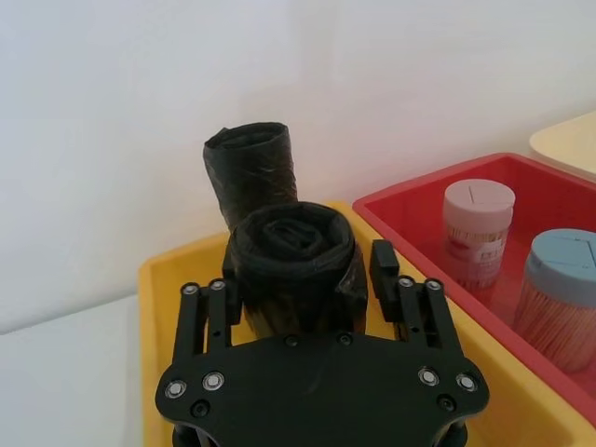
**How far is pixel x=436, y=261 from where the picture was taken?**
Depth: 35.1 cm.

**Estimate the distance from the camera to pixel x=434, y=402.**
I'd estimate 9.7 cm.

**distance camera pixel x=289, y=169**
It's about 20.3 cm away.

**i need the depth for pixel x=526, y=218**
Around 37.3 cm.

**Report the depth value at pixel x=528, y=162.**
About 35.9 cm.

**If you measured straight from pixel x=434, y=402 to pixel x=528, y=162 with a ruler, what would you get?**
About 34.3 cm.

**Would pixel x=393, y=43 be farther from the viewpoint than pixel x=505, y=355?**
Yes

